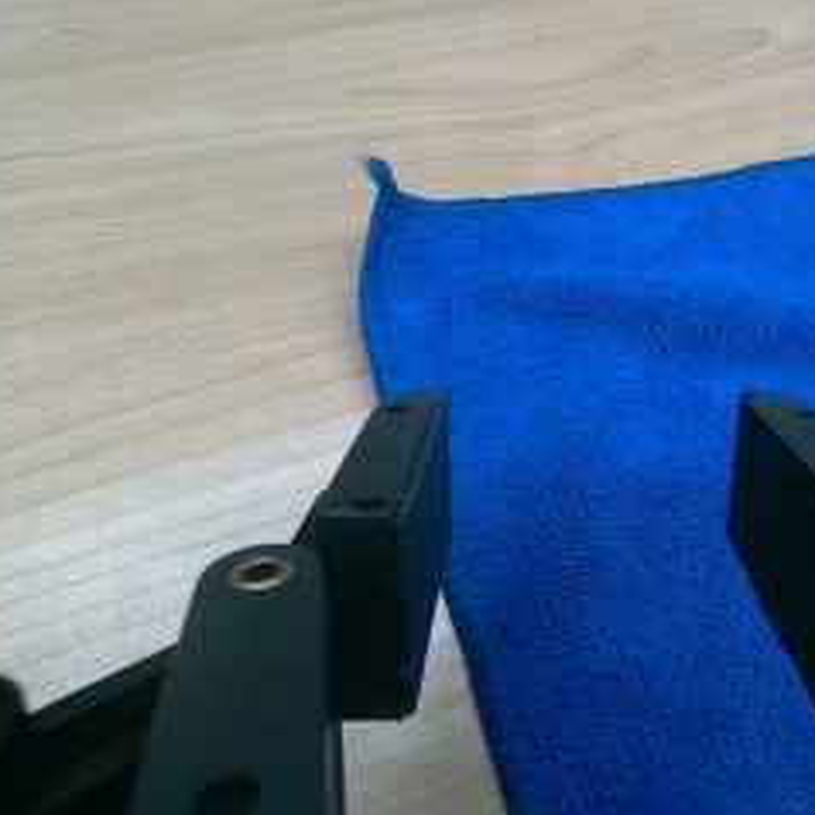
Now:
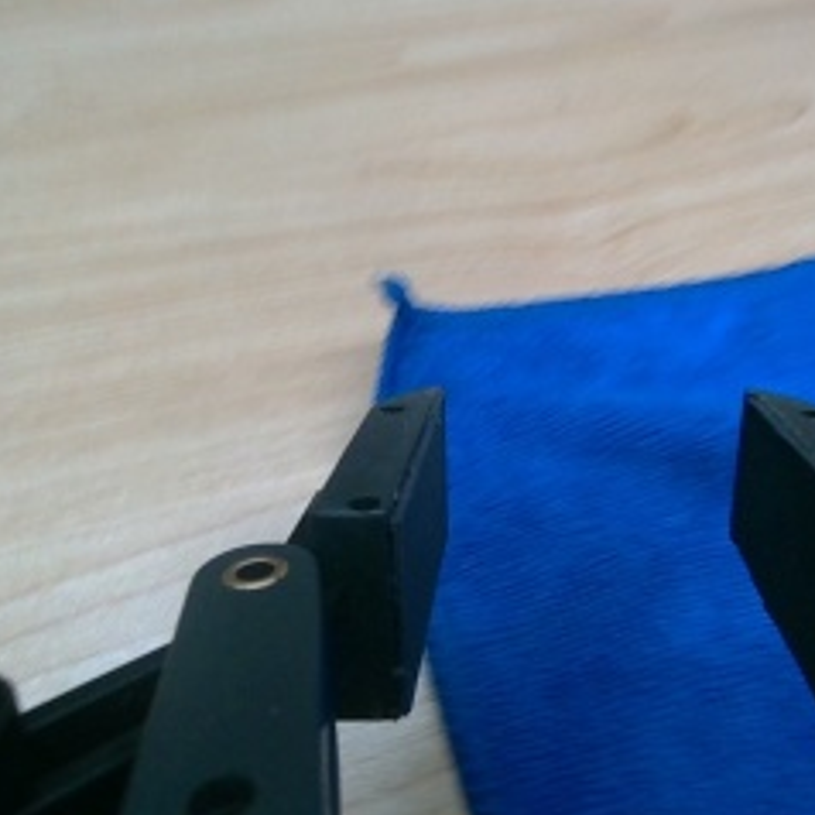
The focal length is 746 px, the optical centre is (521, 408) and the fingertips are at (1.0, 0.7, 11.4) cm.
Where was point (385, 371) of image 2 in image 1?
[372, 251]
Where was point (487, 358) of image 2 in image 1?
[466, 241]
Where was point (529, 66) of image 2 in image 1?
[506, 4]
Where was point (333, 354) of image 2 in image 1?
[325, 243]
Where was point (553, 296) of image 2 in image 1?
[526, 191]
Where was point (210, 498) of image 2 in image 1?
[216, 359]
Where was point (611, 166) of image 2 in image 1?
[581, 88]
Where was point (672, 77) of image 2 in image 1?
[640, 13]
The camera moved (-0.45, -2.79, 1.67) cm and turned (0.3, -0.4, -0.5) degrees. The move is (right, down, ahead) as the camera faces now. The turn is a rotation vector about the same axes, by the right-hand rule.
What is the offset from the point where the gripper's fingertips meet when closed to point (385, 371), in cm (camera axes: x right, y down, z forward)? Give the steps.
Match in image 1: (372, 251)
Lens distortion: small
With the camera's turn undone = (372, 251) rotated by (-0.3, 0.4, 0.5) degrees = (379, 254)
Disparity in y = 254 - 371 = -117 px
Pixels from centre = 254 - 408 = -154 px
Depth = (focal length * move down - pixels from centre * move ahead) / disparity = (746 * (-2.79) - (-154) * 1.67) / (-117) = (-2081.34 - (-257.18)) / (-117) = -1824.16 / (-117) = 15.6 cm
Right of the camera = (x - centre x) * depth / focal length = (385 - 521) * 15.6 / 746 = -2.8 cm
Down from the camera = (y - centre y) * depth / focal length = (371 - 408) * 15.6 / 746 = -0.8 cm
Offset = (right, down, depth) - fingertips = (-2.8, -0.8, 15.6) - (1.0, 0.7, 11.4) = (-3.8, -1.5, 4.2) cm
Between the fingers? no
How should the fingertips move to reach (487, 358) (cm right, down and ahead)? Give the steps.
Match in image 1: (466, 241)
Lens distortion: small
With the camera's turn undone = (466, 241) rotated by (-0.3, 0.4, 0.5) degrees = (473, 245)
Disparity in y = 245 - 358 = -113 px
Pixels from centre = 245 - 408 = -163 px
Depth = (focal length * move down - pixels from centre * move ahead) / disparity = (746 * (-2.79) - (-163) * 1.67) / (-113) = (-2081.34 - (-272.21)) / (-113) = -1809.13 / (-113) = 16.0 cm
Right of the camera = (x - centre x) * depth / focal length = (487 - 521) * 16.0 / 746 = -0.7 cm
Down from the camera = (y - centre y) * depth / focal length = (358 - 408) * 16.0 / 746 = -1.1 cm
Offset = (right, down, depth) - fingertips = (-0.7, -1.1, 16.0) - (1.0, 0.7, 11.4) = (-1.7, -1.8, 4.6) cm
Between the fingers? no
